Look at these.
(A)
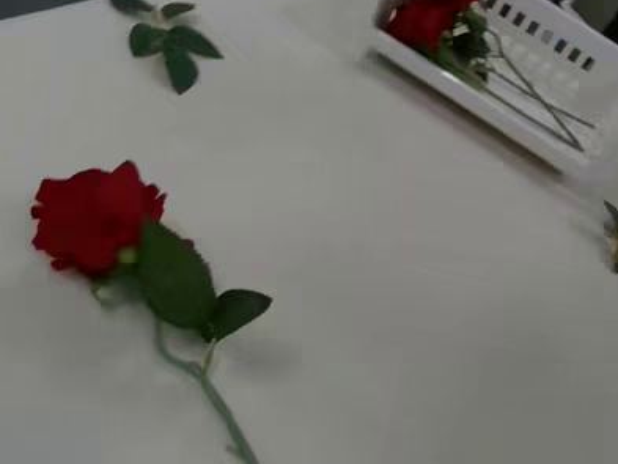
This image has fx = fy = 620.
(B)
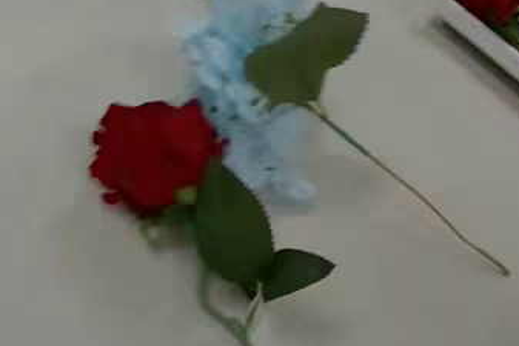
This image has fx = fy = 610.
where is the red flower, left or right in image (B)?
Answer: Left.
